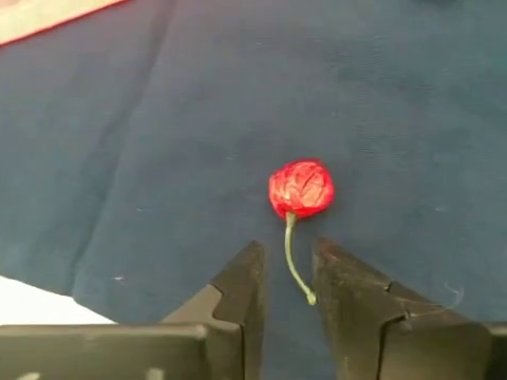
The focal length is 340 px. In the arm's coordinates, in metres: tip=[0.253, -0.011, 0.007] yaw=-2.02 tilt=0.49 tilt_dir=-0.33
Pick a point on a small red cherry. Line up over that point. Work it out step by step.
Small red cherry: at (302, 189)
Going straight down, the gripper lands at: (289, 249)
Gap right in the image ~ 0.004 m
Gap up in the image ~ 0.020 m
Image right, in the arm's axes = (cos(yaw), sin(yaw)) = (cos(-2.02), sin(-2.02)) = (-0.434, -0.901)
Image up, in the arm's axes = (-sin(yaw), cos(yaw)) = (0.901, -0.434)
Move = gap right * image right + gap up * image up = 0.004 * (-0.434, -0.901) + 0.020 * (0.901, -0.434) = (0.016, -0.012) m
New position = tip + move = (0.253, -0.011) + (0.016, -0.012) = (0.269, -0.023) m
Length of the move = sqrt(0.016**2 + (-0.012)**2) = 0.02000 m
Lined up before moving (within 0.02 m)? 0.02000 >= 0.02, so no
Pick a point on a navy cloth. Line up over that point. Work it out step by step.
Navy cloth: at (446, 126)
Going straight down, the gripper lands at: (289, 249)
Gap right in the image ~ 0.058 m
Gap up in the image ~ 0.043 m
Image right, in the arm's axes = (cos(yaw), sin(yaw)) = (cos(-2.02), sin(-2.02)) = (-0.434, -0.901)
Image up, in the arm's axes = (-sin(yaw), cos(yaw)) = (0.901, -0.434)
Move = gap right * image right + gap up * image up = 0.058 * (-0.434, -0.901) + 0.043 * (0.901, -0.434) = (0.014, -0.071) m
New position = tip + move = (0.253, -0.011) + (0.014, -0.071) = (0.267, -0.082) m
Length of the move = sqrt(0.014**2 + (-0.071)**2) = 0.072 m
Lined up before moving (within 0.02 m)? 0.072 >= 0.02, so no
